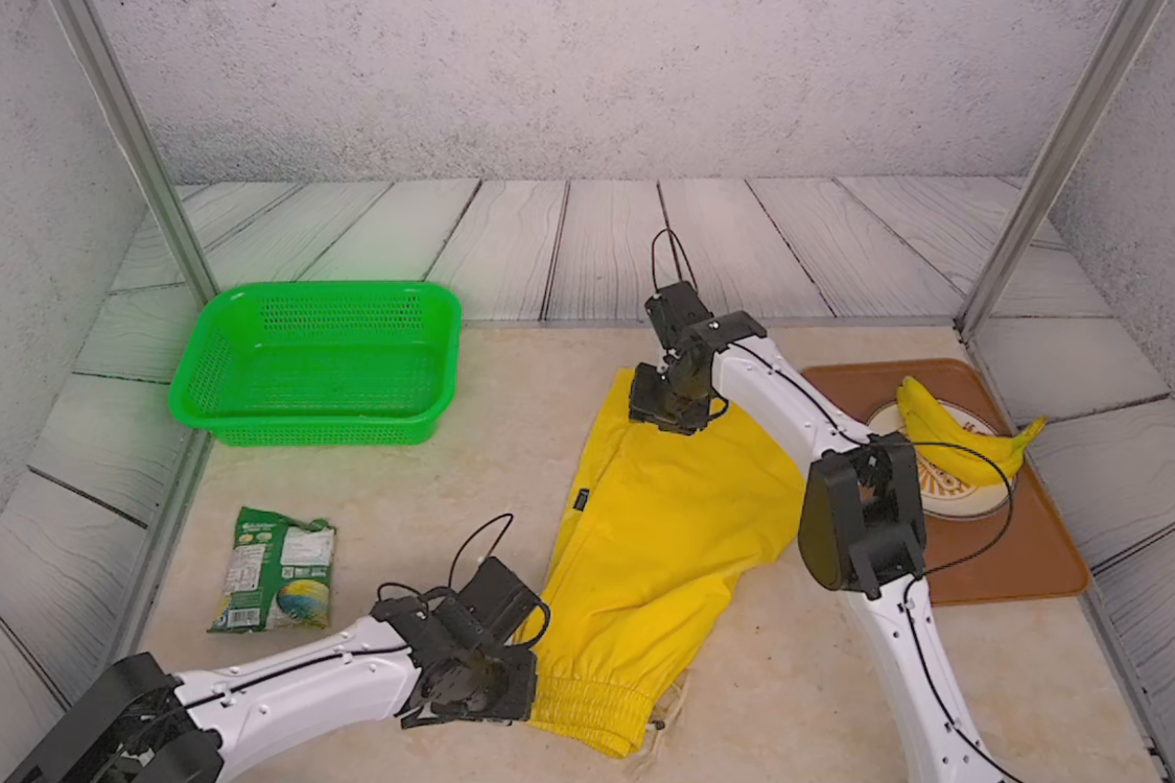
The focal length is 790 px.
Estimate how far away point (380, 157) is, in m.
1.054
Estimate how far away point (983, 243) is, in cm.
116.2
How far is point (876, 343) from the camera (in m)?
1.210
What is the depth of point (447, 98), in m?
0.994
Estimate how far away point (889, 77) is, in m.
0.969
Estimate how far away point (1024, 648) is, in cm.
89.9
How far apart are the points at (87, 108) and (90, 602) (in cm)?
58.5
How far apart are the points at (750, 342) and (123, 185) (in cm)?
81.3
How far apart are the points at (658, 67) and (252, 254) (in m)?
0.638
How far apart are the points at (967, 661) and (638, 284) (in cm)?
66.1
